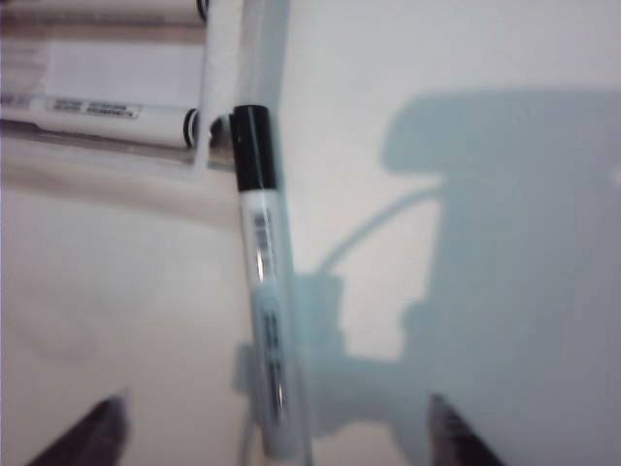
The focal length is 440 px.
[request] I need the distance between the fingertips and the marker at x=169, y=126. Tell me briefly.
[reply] The marker at x=169, y=126 lies roughly 11.8 cm from the fingertips.
